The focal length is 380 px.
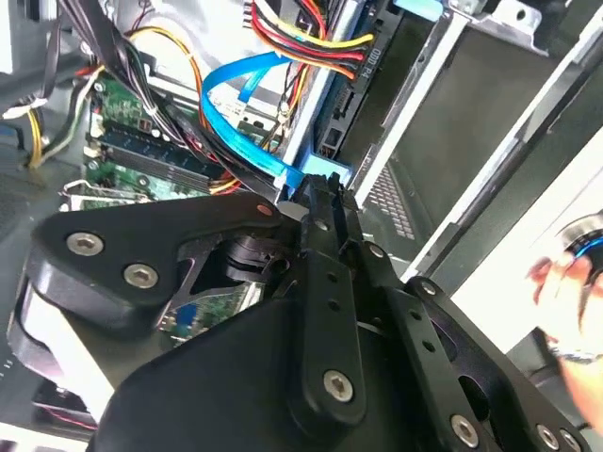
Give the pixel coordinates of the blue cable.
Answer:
(215,79)

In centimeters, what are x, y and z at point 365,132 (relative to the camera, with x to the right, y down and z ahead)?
(2.9, -4.1, 16.5)

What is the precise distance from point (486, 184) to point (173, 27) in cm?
24.5

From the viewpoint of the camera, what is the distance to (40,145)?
0.30 metres

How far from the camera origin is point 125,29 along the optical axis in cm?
27.0

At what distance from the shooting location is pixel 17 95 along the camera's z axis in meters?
0.20

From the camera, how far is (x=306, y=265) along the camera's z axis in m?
0.09

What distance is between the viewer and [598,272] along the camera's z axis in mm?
343

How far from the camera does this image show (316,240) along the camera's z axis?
0.11m

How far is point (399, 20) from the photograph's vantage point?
0.455ft

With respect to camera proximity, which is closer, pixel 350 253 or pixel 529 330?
pixel 350 253

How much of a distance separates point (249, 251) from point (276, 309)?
0.096 feet

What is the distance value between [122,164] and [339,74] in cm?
23.1

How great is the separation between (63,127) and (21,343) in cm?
28.7

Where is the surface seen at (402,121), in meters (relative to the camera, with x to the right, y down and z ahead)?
(0.044, -0.044, 0.160)

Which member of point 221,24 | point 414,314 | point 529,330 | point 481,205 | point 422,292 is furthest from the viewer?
point 529,330

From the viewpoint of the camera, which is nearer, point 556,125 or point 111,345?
point 111,345

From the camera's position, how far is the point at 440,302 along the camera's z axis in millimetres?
114
